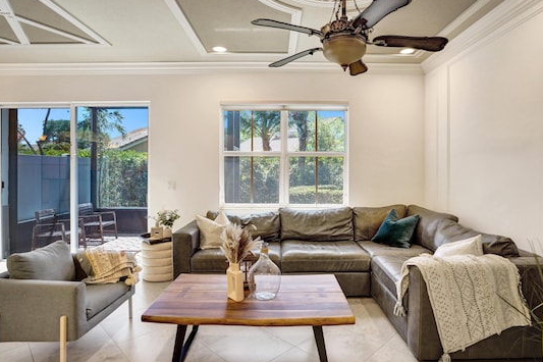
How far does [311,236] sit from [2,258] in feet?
14.9

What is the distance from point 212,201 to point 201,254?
1079 millimetres

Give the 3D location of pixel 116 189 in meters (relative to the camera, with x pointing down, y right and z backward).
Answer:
(0.11, -2.26, -4.50)

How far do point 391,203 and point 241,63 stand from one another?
286 centimetres

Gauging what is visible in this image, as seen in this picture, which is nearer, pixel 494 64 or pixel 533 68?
pixel 533 68

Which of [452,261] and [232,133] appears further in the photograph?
[232,133]

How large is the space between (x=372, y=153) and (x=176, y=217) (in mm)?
2805

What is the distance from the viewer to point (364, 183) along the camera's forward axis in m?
4.21

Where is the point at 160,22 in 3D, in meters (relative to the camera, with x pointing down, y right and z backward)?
(-1.60, -1.12, -3.05)

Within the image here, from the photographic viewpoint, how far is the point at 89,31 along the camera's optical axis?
10.6 feet

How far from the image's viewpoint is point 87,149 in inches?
177

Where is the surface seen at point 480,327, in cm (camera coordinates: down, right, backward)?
(101, 144, -205)

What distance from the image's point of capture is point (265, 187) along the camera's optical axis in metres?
4.43

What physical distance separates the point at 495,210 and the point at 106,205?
4.88 meters

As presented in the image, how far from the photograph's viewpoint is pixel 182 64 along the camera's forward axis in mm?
4187

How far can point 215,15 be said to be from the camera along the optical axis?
113 inches

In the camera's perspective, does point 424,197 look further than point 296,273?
Yes

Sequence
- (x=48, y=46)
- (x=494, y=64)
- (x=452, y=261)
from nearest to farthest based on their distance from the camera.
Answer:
(x=452, y=261)
(x=494, y=64)
(x=48, y=46)

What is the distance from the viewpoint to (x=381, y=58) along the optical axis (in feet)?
12.8

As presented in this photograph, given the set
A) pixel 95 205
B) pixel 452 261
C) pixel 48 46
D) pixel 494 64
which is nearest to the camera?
pixel 452 261

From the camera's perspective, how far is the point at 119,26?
3123 mm

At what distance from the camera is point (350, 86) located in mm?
4170

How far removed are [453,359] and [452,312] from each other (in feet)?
1.19
